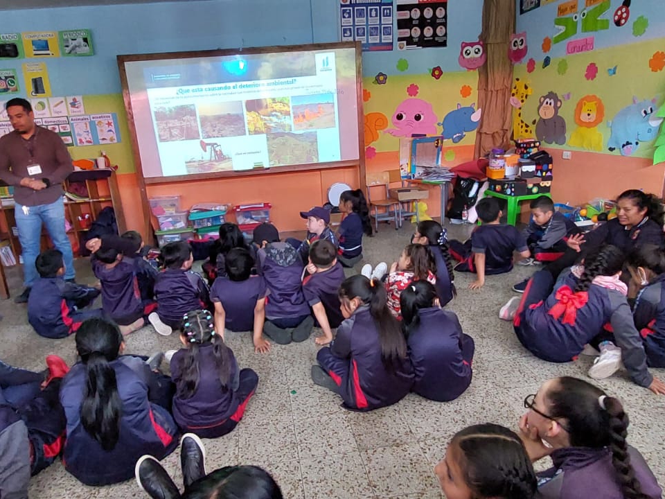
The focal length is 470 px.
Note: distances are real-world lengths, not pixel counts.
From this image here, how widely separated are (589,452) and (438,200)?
464 centimetres

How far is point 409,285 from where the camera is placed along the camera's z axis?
2.29 meters

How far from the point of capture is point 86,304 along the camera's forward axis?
11.1ft

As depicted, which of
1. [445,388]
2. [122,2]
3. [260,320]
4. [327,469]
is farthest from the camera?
[122,2]

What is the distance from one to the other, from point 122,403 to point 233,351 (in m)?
1.13

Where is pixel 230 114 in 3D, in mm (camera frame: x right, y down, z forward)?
(-1072, -1399, 4792)

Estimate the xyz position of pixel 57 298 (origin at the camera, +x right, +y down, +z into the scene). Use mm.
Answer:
(-1744, 309, 2843)

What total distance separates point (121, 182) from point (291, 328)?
321cm

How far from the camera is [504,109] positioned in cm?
541

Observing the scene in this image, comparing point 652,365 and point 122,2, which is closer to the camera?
point 652,365

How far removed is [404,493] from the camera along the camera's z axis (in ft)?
5.63

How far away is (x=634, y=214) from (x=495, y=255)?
36.0 inches

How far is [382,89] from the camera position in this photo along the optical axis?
207 inches

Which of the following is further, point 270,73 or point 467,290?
point 270,73

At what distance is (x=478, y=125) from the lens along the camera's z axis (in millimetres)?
5531

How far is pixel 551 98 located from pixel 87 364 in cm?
473

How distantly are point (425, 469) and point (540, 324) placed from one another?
3.45 feet

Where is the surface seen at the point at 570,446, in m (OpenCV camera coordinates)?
(0.62, 0.52, 1.29)

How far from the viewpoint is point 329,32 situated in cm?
494

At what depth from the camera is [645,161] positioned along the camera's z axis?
12.4ft

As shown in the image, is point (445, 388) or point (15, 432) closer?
point (15, 432)

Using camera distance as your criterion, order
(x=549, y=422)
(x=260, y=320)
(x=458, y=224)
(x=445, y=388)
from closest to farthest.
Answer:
(x=549, y=422)
(x=445, y=388)
(x=260, y=320)
(x=458, y=224)

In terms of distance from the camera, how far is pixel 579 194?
179 inches
